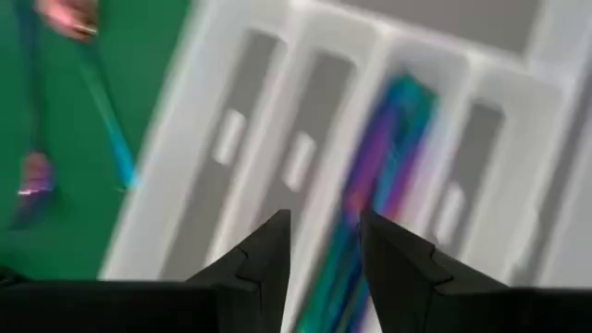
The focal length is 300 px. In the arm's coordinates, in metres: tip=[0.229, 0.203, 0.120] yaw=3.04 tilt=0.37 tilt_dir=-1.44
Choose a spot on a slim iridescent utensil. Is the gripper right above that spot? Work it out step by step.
Slim iridescent utensil: pixel (38, 184)
Spot straight below the gripper: (324, 193)
Gap right in the image ≈ -0.236 m
Gap up in the image ≈ 0.005 m
Image right, in the arm's axes = (cos(yaw), sin(yaw)) = (cos(3.04), sin(3.04)) = (-0.995, 0.101)
Image up, in the arm's axes = (-sin(yaw), cos(yaw)) = (-0.101, -0.995)
Move = gap right × image right + gap up × image up = -0.236 × (-0.995, 0.101) + 0.005 × (-0.101, -0.995) = (0.234, -0.029) m
Target = tip + move = (0.229, 0.203) + (0.234, -0.029) = (0.463, 0.174) m
Distance to move = √(0.234² + (-0.029)²) = 0.236 m
Lined up (within 0.02 m)? 0.236 ≥ 0.02, so no
